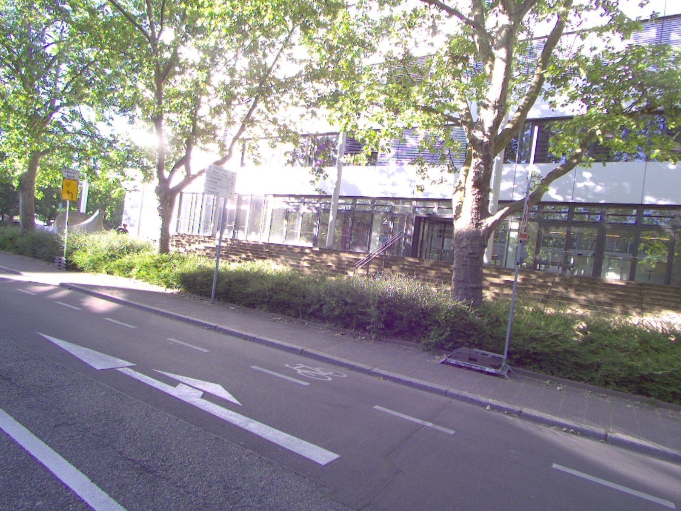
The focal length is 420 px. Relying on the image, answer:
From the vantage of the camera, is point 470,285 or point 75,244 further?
point 75,244

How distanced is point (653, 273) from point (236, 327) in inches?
797

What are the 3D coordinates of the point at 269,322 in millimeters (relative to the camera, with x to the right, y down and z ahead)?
(-1629, 1484, 9605)

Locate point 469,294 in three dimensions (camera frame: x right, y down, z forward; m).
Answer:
(2.64, 0.77, 8.58)

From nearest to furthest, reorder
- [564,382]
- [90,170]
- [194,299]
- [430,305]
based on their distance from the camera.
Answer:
1. [564,382]
2. [430,305]
3. [194,299]
4. [90,170]

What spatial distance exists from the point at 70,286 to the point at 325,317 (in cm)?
741

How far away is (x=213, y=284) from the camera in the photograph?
11.9 metres

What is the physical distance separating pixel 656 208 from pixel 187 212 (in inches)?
1181

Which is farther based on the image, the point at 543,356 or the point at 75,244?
the point at 75,244

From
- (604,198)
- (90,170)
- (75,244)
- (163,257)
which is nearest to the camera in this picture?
(163,257)

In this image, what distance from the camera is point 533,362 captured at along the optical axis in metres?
7.44

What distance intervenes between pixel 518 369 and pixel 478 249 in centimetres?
238

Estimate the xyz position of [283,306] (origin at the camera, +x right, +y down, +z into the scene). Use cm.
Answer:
(-142, 122, 1040)

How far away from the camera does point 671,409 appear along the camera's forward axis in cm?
624

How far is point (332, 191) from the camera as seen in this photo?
2527 cm

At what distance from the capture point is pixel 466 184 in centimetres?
907

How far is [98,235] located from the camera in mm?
18274

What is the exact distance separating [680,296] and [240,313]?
13.2 metres

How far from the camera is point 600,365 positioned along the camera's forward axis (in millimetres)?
7288

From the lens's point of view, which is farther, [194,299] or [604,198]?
[604,198]

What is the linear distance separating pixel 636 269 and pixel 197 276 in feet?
56.5

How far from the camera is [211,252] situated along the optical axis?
22.2 meters

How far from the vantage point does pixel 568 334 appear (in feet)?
25.8
